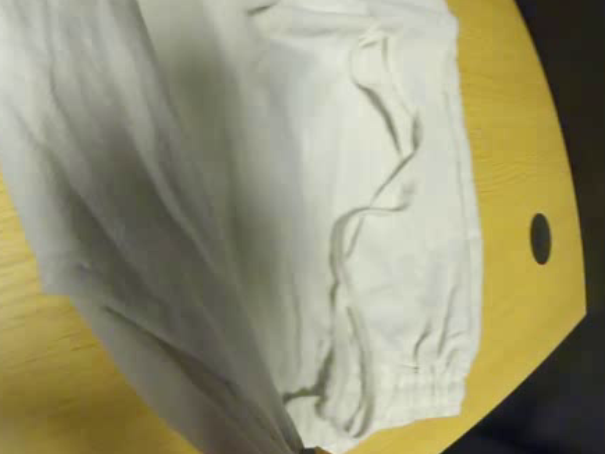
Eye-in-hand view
Behind pixel (107, 138), at a greater camera distance, sits the trousers seen at (214, 98), by 4.8cm.
The range offset of the elastic waistband seen at (416, 383) beyond pixel (143, 428) is 9.1cm.
Of pixel (114, 92) and pixel (422, 158), the more remote from the camera is pixel (422, 158).
